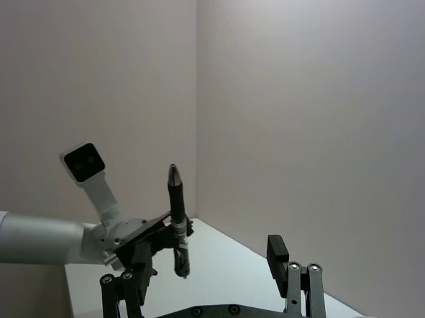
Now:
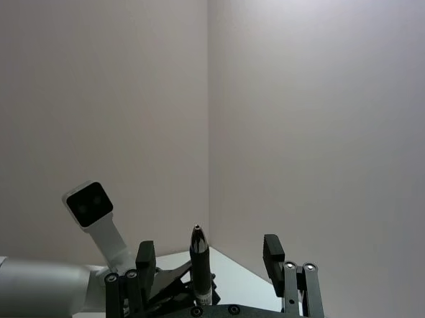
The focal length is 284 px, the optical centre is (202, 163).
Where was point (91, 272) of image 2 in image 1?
[85, 228]
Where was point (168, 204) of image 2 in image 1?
[157, 177]
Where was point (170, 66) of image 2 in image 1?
[159, 42]
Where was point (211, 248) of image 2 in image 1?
[197, 219]
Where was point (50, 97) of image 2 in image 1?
[41, 69]
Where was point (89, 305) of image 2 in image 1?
[83, 257]
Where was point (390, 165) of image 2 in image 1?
[357, 138]
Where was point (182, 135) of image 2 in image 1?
[170, 111]
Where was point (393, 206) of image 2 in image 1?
[357, 175]
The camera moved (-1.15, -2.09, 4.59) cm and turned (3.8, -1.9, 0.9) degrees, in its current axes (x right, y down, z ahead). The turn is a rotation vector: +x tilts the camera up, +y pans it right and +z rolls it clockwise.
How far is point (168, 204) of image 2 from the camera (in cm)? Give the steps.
Same point in image 1: (157, 177)
Lens distortion: small
Corrected for the turn = (157, 177) rotated by (-3.8, 1.9, -0.9) degrees = (167, 196)
Shift in y = 196 - 204 = -8 px, too small to triangulate
Depth ≈ 96.1 cm
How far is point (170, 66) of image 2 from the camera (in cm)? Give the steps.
Same point in image 1: (159, 42)
Lens distortion: small
Corrected for the turn = (159, 42) rotated by (-3.8, 1.9, -0.9) degrees = (168, 65)
Shift in x = 168 - 170 = -2 px, too small to triangulate
Depth ≈ 89.5 cm
